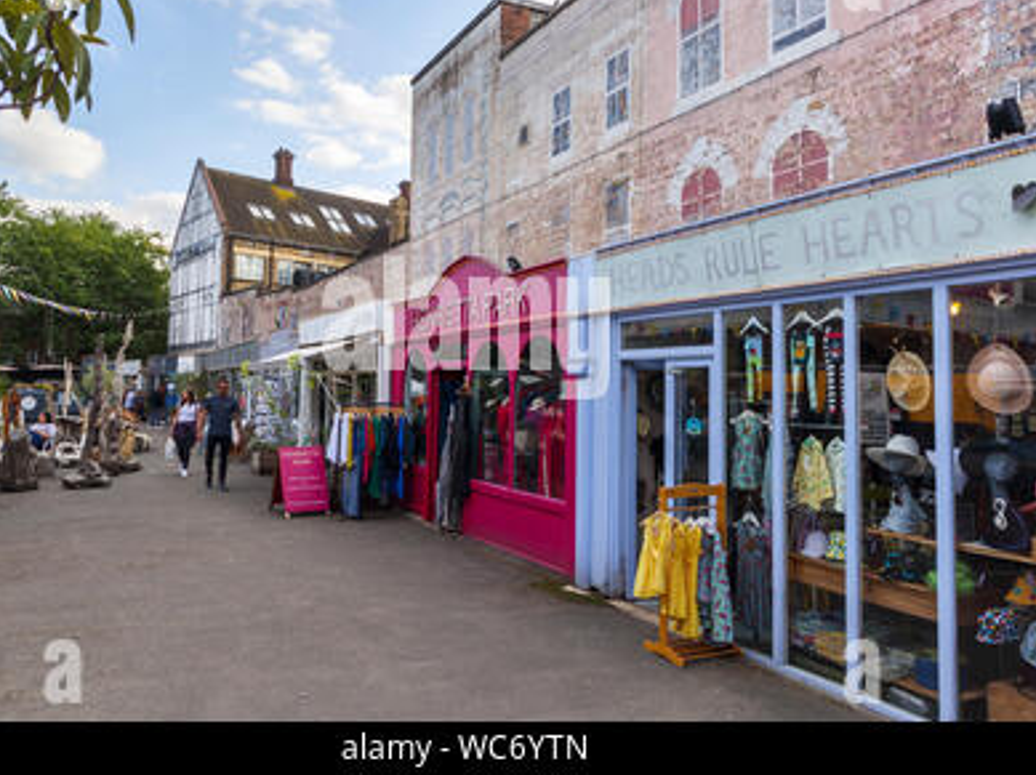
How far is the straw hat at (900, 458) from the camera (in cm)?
418.8
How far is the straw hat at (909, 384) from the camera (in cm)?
414.1
